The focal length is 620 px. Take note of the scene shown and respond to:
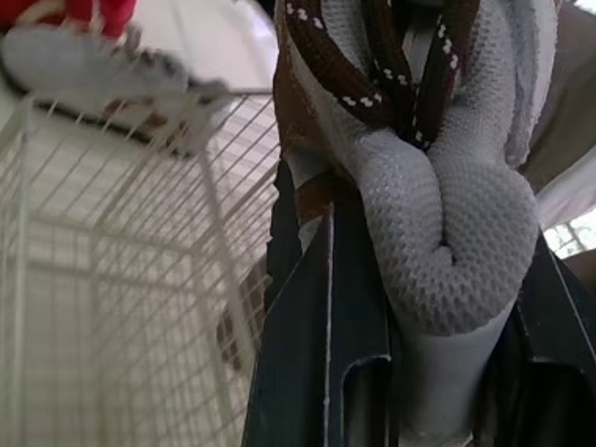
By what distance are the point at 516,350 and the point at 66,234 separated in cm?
35.7

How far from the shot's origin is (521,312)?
0.063m

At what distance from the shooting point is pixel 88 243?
0.384m

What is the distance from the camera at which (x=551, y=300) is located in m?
0.064

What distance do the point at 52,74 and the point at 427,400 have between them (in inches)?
17.06

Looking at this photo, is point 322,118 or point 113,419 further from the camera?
point 113,419

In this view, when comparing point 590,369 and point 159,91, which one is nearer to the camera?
point 590,369

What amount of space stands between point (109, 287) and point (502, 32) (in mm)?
338

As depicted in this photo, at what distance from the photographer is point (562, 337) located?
6.1 centimetres

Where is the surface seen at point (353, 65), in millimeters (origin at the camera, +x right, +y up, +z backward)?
(7, 19, -73)

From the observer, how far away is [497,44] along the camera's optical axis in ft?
0.232

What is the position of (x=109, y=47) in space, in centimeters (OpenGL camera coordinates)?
(-13.4, 12.6, -44.7)

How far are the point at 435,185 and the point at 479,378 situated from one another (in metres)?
0.022

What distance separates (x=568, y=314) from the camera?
63 millimetres

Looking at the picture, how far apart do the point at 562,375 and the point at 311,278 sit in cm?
2.8

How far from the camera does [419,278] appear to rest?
0.061 m

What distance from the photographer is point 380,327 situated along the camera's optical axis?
61 millimetres

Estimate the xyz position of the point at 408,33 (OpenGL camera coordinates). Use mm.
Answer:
(14, 24, -76)

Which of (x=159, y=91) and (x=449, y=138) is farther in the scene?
(x=159, y=91)

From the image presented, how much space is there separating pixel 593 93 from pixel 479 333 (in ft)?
0.752

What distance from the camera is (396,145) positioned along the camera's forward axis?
69 millimetres
